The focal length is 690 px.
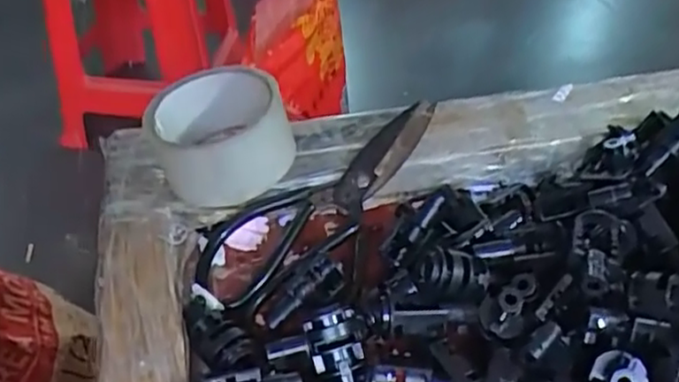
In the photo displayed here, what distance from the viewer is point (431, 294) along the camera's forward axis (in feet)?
1.177

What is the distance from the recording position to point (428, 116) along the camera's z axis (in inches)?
18.94

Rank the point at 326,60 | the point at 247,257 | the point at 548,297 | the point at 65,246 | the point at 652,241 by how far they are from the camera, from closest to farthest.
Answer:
the point at 548,297, the point at 652,241, the point at 247,257, the point at 326,60, the point at 65,246

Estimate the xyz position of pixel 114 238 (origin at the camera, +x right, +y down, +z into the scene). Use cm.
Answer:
(-13.7, 2.9, 41.9)

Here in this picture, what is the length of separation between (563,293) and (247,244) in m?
0.197

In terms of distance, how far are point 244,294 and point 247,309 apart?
0.016 metres

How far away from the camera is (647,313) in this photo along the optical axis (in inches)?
13.34

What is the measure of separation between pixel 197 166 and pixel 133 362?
0.534ft

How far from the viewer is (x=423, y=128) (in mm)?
478

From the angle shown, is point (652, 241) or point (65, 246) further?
point (65, 246)

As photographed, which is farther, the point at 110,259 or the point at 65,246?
the point at 65,246

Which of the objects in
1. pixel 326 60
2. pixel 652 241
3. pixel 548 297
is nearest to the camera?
pixel 548 297

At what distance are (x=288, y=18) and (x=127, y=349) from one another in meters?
0.587

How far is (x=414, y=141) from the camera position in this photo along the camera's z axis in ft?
1.540

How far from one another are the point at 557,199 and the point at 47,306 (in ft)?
1.999

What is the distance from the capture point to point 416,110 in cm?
47.7

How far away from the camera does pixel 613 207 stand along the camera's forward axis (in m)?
0.395

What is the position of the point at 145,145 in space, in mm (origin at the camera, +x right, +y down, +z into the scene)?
(-135, -32, 479)

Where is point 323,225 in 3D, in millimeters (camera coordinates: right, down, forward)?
(-11, 24, 469)

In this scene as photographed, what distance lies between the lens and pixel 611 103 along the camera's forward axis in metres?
0.514

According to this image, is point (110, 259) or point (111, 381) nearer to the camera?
point (111, 381)

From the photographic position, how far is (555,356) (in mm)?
350

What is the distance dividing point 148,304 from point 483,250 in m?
0.191
